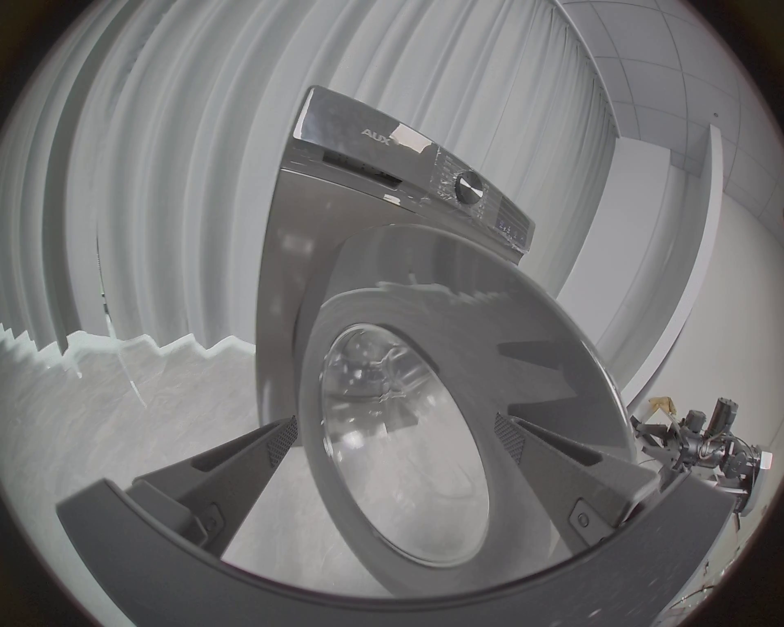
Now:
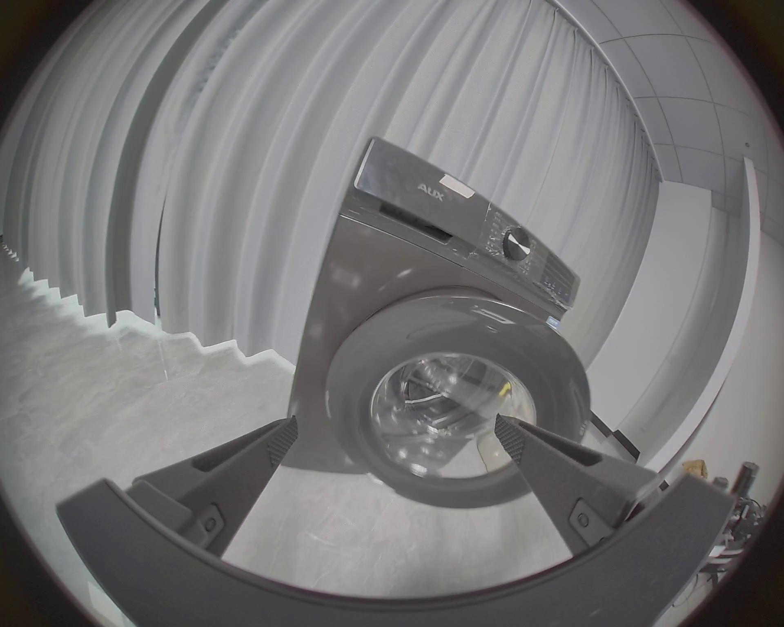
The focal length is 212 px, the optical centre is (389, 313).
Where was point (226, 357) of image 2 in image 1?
[186, 351]
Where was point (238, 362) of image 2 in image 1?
[199, 356]
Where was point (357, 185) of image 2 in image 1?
[296, 135]
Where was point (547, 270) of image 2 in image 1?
[501, 214]
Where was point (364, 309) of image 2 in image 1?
[317, 268]
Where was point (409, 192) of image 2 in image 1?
[353, 138]
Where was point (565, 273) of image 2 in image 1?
[520, 218]
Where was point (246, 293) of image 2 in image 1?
[193, 278]
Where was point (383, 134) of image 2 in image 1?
[325, 85]
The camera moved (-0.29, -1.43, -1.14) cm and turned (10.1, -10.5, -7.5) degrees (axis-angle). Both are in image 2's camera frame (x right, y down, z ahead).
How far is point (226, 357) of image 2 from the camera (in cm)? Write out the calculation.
In image 1: (186, 351)
Lens distortion: too large to triangulate
Depth ≈ 81.2 cm
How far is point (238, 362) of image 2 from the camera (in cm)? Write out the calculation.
In image 1: (199, 356)
Lens distortion: too large to triangulate
Depth ≈ 82.5 cm
